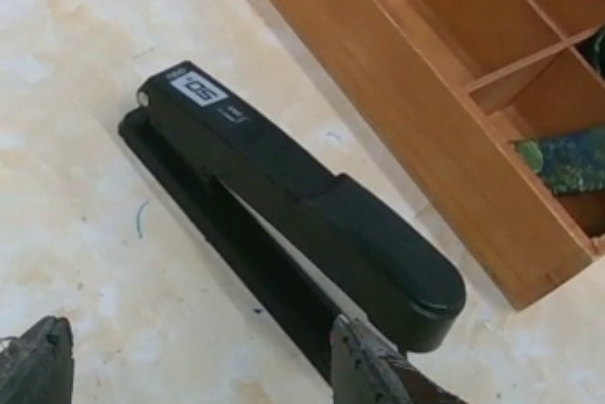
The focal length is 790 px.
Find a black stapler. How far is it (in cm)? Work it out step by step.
Location: (230, 164)
Endpoints: (147, 79), (419, 352)
Size in the image = √((419 − 147)² + (352 − 79)²) = 385 px
Actual size ≈ 14.3 cm
Depth = focal length × actual size ÷ size in the image = 790 × 14.3 ÷ 385 = 29.3 cm
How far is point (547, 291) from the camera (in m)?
0.333
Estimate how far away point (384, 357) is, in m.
0.121
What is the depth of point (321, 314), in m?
0.306
